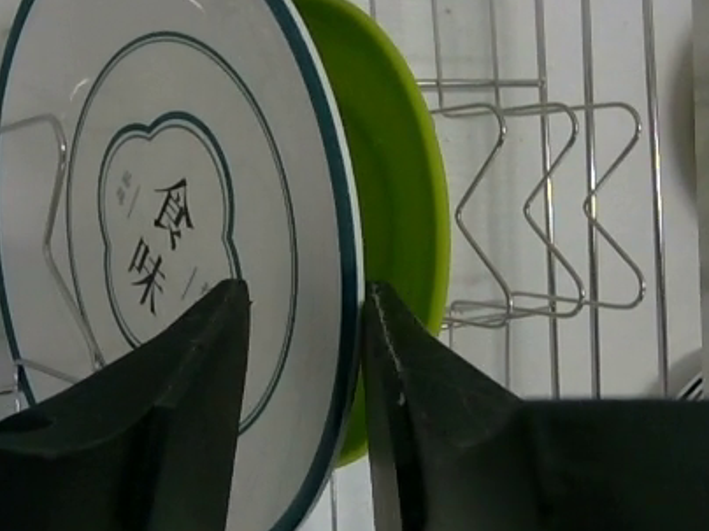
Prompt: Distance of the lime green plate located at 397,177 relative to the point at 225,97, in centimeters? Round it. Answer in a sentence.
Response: Taking depth into account, the point at 225,97 and the lime green plate located at 397,177 are 5 cm apart.

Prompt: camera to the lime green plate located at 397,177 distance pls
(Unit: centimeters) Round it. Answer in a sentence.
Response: Looking through the camera, the lime green plate located at 397,177 is about 17 cm away.

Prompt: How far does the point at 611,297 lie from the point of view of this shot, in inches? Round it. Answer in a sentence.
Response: The distance between the lens and the point at 611,297 is 14 in.

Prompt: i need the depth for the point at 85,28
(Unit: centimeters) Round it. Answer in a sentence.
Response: Relative to the camera, the point at 85,28 sits at a depth of 18 cm.

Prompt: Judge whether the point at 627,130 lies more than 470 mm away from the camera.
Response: No.

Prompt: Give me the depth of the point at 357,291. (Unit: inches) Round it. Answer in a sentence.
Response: Relative to the camera, the point at 357,291 sits at a depth of 5 in.

